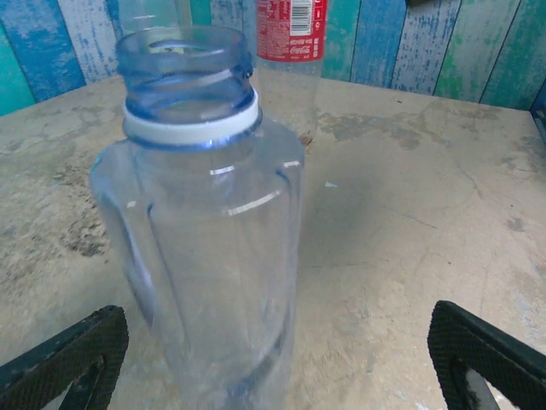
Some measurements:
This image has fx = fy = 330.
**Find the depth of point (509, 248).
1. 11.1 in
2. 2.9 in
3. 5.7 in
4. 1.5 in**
1. 11.1 in

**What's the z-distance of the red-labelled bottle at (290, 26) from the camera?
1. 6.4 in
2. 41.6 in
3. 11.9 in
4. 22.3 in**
3. 11.9 in

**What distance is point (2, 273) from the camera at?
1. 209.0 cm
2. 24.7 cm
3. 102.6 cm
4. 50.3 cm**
2. 24.7 cm

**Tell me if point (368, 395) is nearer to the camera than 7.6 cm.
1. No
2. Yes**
1. No

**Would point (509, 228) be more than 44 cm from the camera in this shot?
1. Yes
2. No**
2. No

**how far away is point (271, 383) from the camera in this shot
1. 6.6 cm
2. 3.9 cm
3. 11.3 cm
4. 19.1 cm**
4. 19.1 cm

